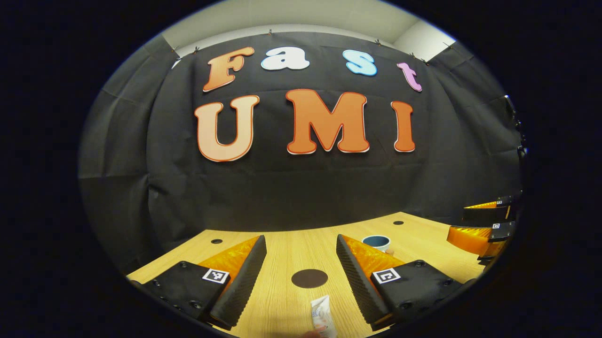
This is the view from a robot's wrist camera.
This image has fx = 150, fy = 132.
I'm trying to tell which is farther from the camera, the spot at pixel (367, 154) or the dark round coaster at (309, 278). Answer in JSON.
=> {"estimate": "spot at pixel (367, 154)"}
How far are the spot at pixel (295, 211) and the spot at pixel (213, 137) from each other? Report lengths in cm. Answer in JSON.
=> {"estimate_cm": 55.3}
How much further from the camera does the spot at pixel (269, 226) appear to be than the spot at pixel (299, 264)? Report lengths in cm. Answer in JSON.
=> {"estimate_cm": 26.1}
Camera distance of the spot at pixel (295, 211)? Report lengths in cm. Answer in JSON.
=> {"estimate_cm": 69.4}
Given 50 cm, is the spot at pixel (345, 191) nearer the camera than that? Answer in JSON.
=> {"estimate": false}
